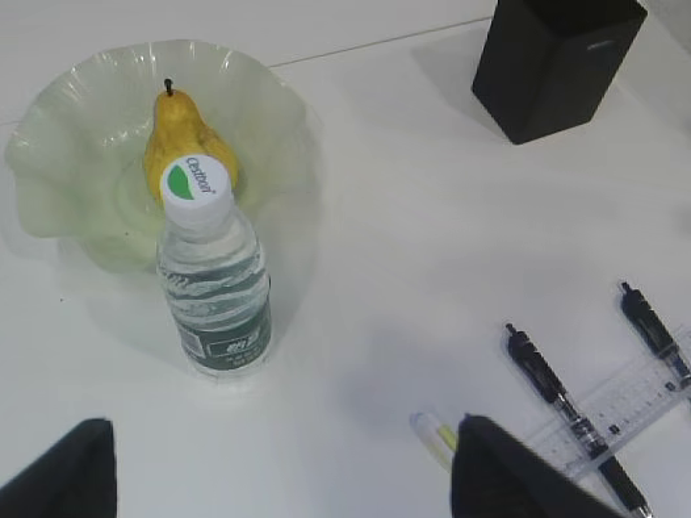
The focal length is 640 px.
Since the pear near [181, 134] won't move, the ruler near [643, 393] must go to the left in the image to meet it.
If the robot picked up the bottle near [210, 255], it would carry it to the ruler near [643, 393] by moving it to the right in the frame.
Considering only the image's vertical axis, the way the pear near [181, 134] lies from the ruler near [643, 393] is up.
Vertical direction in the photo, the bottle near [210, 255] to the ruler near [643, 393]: down.
